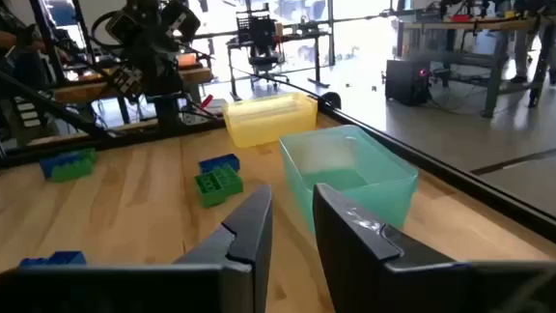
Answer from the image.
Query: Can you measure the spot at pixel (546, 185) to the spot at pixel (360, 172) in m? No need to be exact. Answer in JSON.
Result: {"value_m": 2.1}
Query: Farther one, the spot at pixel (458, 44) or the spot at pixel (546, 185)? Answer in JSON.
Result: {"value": "spot at pixel (458, 44)"}
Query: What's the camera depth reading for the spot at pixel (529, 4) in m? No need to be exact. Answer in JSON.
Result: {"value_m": 2.8}
